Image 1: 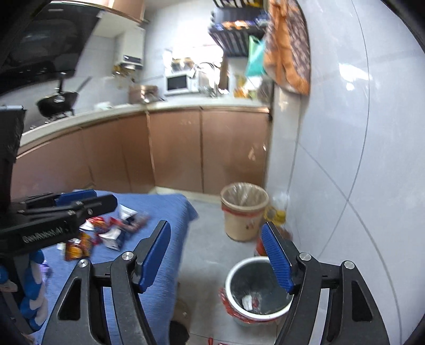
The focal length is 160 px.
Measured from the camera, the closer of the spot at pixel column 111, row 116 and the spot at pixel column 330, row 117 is the spot at pixel column 330, row 117.
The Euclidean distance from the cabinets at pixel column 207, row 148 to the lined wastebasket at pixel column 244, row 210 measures 54.3 centimetres.
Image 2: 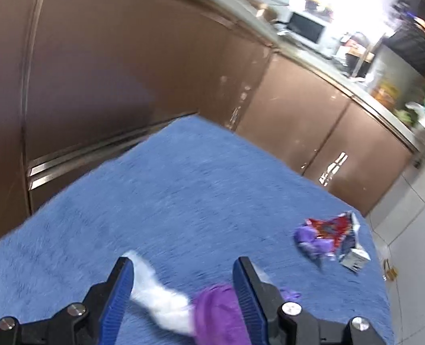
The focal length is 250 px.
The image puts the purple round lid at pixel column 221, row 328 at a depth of 18.2 centimetres.
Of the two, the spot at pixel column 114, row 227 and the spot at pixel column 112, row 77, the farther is the spot at pixel column 112, row 77.
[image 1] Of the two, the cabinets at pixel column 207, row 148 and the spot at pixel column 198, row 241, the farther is the cabinets at pixel column 207, row 148.
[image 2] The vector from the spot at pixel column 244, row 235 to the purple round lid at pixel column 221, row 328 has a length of 17.3 centimetres.
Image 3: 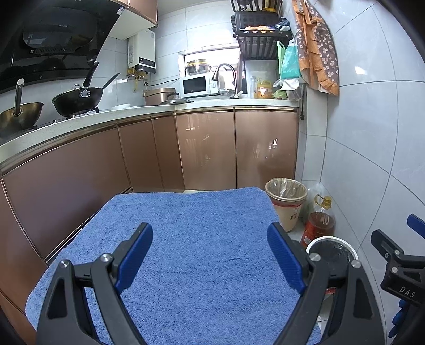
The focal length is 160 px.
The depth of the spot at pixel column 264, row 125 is 105.1 centimetres.
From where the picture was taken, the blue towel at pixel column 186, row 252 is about 32.8 centimetres away.
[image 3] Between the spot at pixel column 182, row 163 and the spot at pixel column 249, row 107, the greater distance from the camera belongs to the spot at pixel column 182, row 163.
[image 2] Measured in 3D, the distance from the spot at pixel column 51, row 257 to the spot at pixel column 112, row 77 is 30.4 centimetres.
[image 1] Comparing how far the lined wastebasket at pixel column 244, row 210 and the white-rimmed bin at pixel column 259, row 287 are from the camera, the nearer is the white-rimmed bin.
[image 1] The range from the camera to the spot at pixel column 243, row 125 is 101.5 centimetres.
